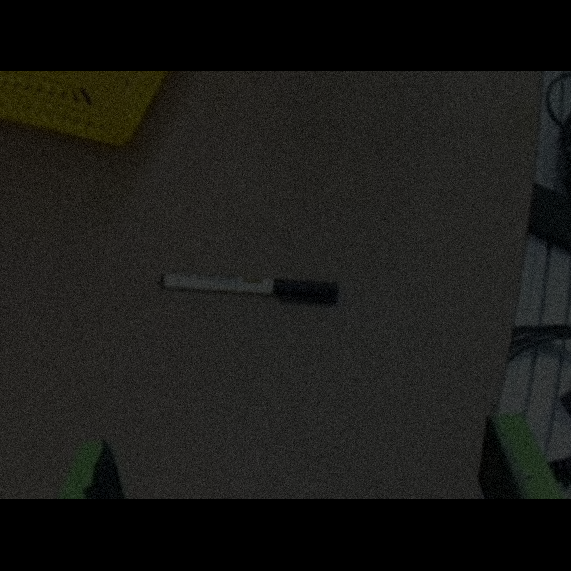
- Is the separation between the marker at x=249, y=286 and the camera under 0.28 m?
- no
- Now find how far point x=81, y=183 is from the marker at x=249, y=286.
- 0.180 m
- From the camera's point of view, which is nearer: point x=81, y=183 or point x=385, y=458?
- point x=385, y=458
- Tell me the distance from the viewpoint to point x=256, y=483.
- 0.450 m
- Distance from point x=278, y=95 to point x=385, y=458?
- 0.341 m
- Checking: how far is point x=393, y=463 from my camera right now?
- 0.458 m
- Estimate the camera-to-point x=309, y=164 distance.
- 0.566 m
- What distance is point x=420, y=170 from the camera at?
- 0.567 m
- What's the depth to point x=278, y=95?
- 0.599 m
